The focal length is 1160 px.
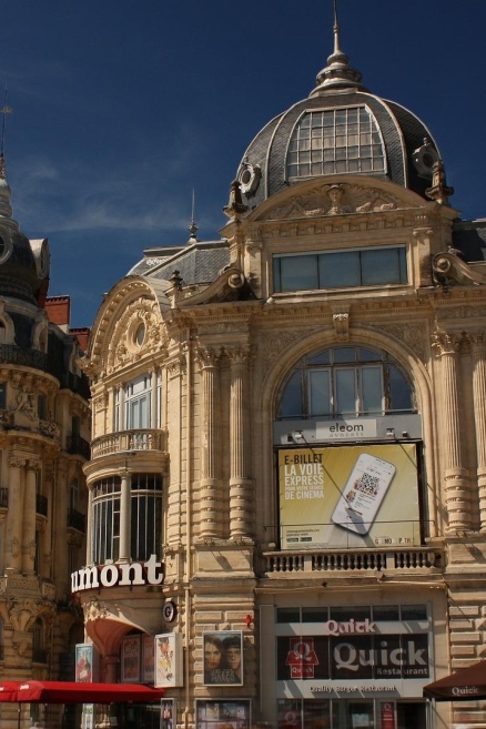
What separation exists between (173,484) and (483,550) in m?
10.3

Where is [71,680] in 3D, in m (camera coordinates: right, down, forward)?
(-7.84, 14.47, 52.68)

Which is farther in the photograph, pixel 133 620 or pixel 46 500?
pixel 46 500

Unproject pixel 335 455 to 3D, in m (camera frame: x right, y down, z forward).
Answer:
(2.97, 2.92, 37.17)

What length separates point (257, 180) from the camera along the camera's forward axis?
42052 millimetres

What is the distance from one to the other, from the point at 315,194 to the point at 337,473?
9.51 metres

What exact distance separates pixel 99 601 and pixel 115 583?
1.29 m

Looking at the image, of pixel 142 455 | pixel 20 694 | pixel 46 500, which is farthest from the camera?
pixel 46 500

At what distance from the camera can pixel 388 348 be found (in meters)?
38.0

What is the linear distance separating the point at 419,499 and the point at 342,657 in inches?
214

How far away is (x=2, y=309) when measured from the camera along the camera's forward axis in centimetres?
5346

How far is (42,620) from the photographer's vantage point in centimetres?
5176

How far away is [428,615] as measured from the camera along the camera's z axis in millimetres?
35007

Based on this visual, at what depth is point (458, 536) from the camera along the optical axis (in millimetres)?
35250

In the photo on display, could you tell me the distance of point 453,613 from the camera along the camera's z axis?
113 feet

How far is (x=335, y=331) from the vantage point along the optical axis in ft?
125

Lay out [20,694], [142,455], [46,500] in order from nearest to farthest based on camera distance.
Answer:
1. [20,694]
2. [142,455]
3. [46,500]

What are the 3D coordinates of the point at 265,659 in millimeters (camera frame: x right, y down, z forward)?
(702, 9097, 35555)

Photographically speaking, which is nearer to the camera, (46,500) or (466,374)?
(466,374)

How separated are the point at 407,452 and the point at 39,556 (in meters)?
22.1

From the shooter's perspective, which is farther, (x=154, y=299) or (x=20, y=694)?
(x=154, y=299)

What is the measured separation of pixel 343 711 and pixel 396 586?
13.5ft

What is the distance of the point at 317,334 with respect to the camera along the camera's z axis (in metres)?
38.3
